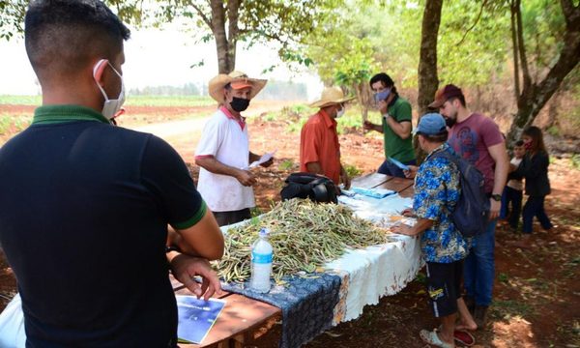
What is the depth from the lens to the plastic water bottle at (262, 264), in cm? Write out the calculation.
Opposite edges: (263, 228), (260, 293)
Actual size across the line of sight ≈ 32.4 cm
Size in the image = √((263 - 260)² + (293 - 228)²) = 65 px
Focal length ≈ 440 px
Distance from the camera = focal length × actual size / size in the image = 440 × 32.4 / 65 = 219.3 cm
